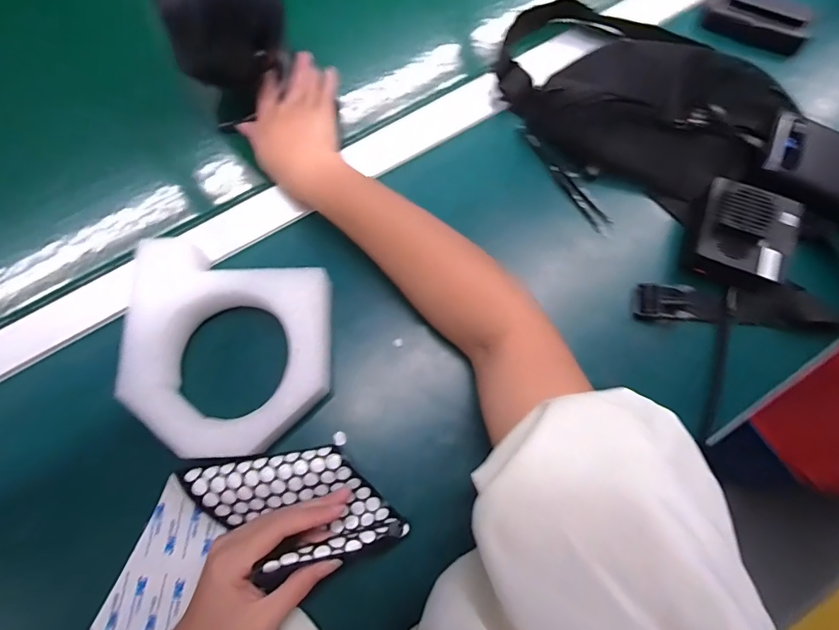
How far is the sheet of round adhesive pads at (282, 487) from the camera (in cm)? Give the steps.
Opposite edges: (175, 473), (409, 530)
Real size ≈ 16.8 cm
Size in pixels = √((409 − 175)² + (530 − 473)²) = 241 px
Focal length ≈ 440 px
Distance from the camera = focal length × real size ÷ size in pixels = 440 × 16.8 ÷ 241 = 30.7 cm
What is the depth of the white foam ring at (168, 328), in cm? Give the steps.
Opposite edges: (183, 239), (183, 458)
Real size ≈ 17.3 cm
Size in pixels = 458 − 239 = 219 px
Distance from the camera = focal length × real size ÷ size in pixels = 440 × 17.3 ÷ 219 = 34.8 cm
